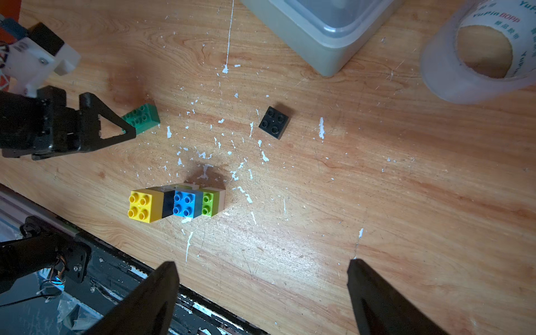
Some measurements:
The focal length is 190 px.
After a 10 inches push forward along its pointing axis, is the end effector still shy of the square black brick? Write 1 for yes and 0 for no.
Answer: 0
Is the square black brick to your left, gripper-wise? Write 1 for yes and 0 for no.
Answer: 0
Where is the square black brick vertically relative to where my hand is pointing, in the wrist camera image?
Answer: 0.7 inches up.
